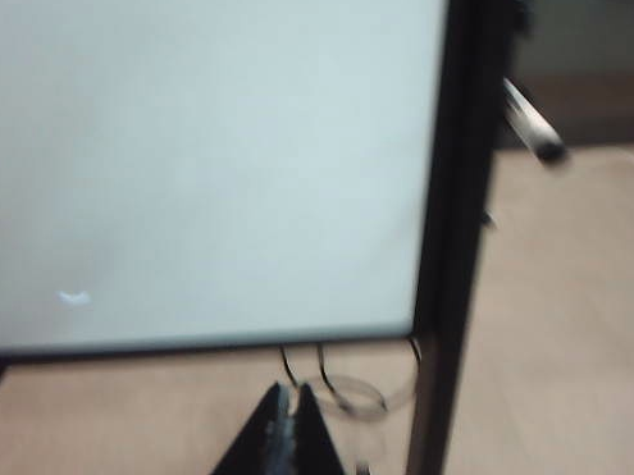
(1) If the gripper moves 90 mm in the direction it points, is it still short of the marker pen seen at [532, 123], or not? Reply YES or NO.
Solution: YES.
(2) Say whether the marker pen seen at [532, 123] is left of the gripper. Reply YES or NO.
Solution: NO.
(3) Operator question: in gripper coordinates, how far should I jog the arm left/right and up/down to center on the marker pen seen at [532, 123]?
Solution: 102 mm to the right, 60 mm down.
